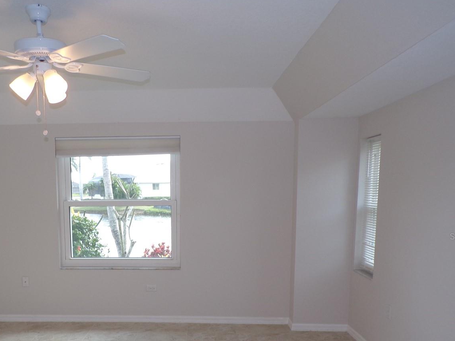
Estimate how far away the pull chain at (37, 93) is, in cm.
240.1
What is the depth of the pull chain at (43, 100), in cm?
242.6
